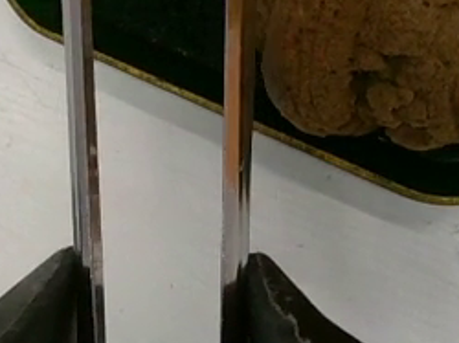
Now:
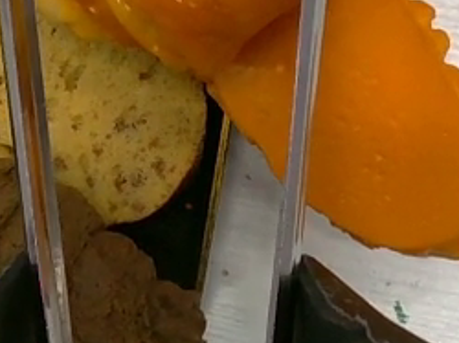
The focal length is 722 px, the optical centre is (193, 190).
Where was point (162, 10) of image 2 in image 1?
out of view
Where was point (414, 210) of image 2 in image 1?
out of view
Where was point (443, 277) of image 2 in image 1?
out of view
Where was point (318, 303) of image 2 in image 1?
on the gripper
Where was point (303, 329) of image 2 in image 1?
on the gripper
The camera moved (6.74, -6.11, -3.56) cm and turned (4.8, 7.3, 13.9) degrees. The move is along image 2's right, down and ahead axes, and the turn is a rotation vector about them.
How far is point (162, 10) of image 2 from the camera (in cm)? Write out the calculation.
Same point in image 1: out of view, so can't triangulate
Estimated depth ≈ 16.2 cm
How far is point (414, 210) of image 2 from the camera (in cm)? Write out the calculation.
Same point in image 1: out of view, so can't triangulate
Estimated depth ≈ 18.6 cm
